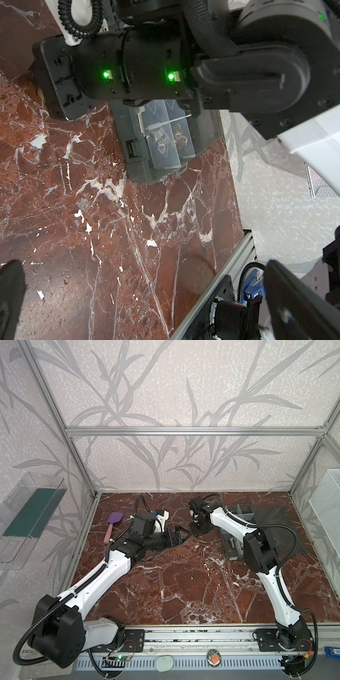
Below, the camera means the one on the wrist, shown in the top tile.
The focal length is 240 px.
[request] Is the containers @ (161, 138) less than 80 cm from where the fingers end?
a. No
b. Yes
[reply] b. Yes
